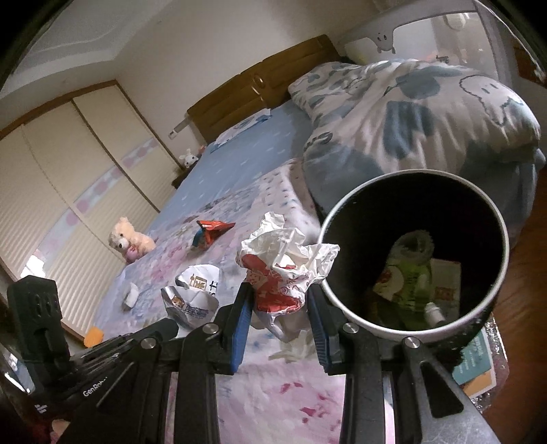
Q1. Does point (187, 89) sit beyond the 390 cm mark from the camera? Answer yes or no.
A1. no

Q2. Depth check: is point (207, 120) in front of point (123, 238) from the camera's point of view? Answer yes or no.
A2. no

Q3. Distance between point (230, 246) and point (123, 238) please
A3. approx. 57.6 cm

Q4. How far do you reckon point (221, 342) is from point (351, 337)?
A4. approx. 5.0 cm

